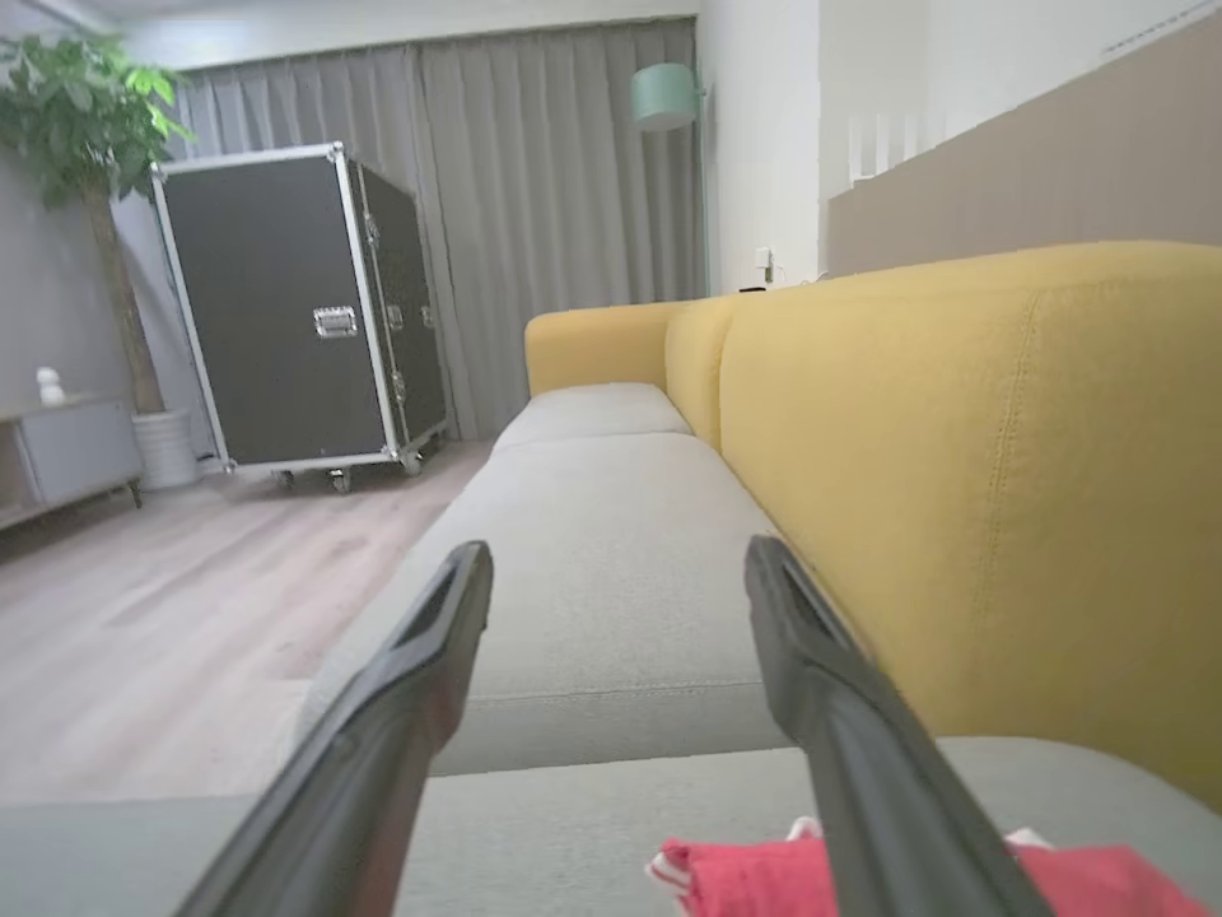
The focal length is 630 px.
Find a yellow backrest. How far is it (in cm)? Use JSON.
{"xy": [1016, 483], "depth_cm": 46.1}
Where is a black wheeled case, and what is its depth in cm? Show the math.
Pixel: (303, 305)
Edge pixels: (274, 150), (334, 485)
Span in the image = √((334 − 274)² + (485 − 150)²) = 340 px
Actual span ≈ 128.1 cm
Distance from the camera = focal length × actual span ÷ span in the image = 630 × 128.1 ÷ 340 = 237.4 cm
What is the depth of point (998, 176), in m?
0.897
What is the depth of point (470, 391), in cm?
364.2
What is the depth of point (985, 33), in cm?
128.0
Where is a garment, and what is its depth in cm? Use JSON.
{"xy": [745, 875], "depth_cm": 21.5}
